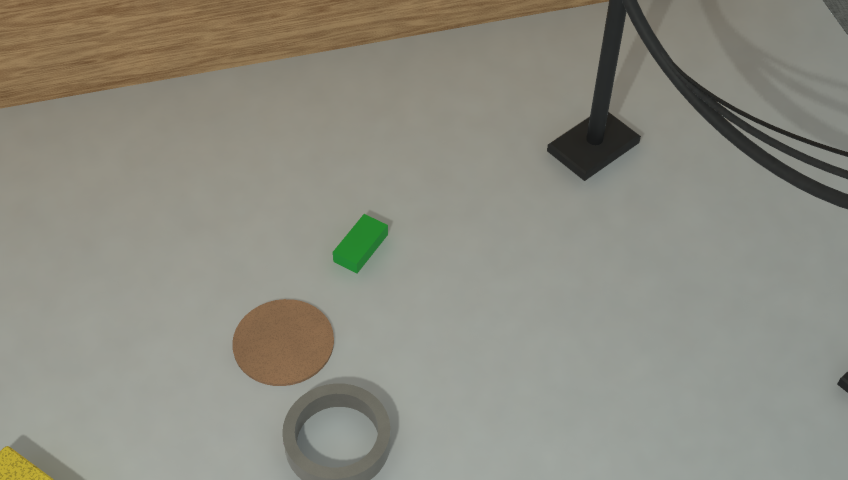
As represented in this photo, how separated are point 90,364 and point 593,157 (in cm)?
57.2

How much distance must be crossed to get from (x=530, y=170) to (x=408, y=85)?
0.190 m

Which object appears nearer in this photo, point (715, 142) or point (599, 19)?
point (715, 142)

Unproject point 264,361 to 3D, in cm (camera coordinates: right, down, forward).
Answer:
(-15.5, 11.8, 114.2)

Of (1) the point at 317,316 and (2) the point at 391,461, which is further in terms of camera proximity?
(1) the point at 317,316

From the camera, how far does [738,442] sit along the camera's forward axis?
3.594ft

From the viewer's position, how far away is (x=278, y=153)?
131.6cm

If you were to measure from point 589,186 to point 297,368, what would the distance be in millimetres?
385

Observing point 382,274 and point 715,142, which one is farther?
point 715,142

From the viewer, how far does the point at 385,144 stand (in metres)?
1.325

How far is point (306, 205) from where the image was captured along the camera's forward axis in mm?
1269

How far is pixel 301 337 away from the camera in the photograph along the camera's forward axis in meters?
1.160

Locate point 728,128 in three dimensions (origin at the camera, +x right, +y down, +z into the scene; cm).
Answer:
(29.1, -10.6, 112.6)

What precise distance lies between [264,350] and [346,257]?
13.0 centimetres

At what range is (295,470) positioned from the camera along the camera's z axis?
1.066 meters

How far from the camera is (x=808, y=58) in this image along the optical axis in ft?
4.647

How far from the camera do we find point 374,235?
1223 millimetres
